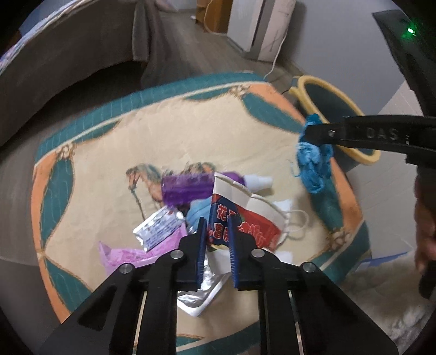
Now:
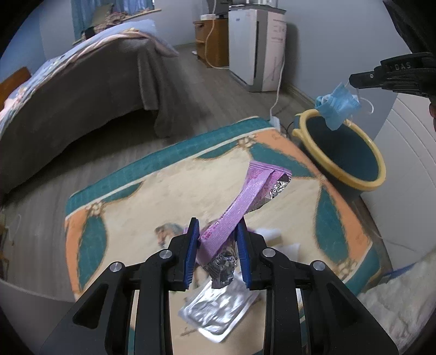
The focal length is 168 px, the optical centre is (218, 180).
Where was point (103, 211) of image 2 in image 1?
[73, 153]
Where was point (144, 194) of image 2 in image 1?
[119, 133]
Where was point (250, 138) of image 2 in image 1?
[244, 87]
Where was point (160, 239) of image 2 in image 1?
[131, 183]
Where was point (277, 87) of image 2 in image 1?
[274, 58]
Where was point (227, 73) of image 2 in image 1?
[224, 39]
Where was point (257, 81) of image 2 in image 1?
[254, 49]
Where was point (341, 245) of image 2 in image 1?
[336, 211]
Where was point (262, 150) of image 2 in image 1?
[255, 101]
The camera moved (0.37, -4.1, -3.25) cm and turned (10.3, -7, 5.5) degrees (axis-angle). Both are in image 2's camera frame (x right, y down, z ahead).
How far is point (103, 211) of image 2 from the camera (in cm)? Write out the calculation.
Same point in image 1: (73, 153)
Lens distortion: too large to triangulate
Estimated depth ≈ 25.1 cm
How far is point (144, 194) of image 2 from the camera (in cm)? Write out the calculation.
Same point in image 1: (119, 133)
Lens distortion: too large to triangulate
Estimated depth ≈ 27.3 cm
